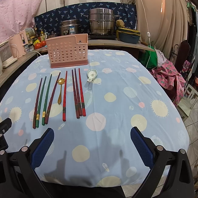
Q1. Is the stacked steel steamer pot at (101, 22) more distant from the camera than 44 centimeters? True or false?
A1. True

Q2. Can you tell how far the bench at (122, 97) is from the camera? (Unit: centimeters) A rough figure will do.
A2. 27 centimeters

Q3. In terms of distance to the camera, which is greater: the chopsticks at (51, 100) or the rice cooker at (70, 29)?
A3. The rice cooker

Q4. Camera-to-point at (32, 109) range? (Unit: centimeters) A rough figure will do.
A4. 23 centimeters

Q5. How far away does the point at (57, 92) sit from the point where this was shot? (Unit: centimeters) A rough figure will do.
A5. 28 centimeters

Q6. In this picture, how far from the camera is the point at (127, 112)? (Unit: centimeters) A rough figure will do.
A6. 23 centimeters

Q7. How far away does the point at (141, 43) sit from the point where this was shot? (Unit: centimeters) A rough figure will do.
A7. 85 centimeters

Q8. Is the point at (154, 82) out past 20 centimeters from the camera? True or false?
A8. True

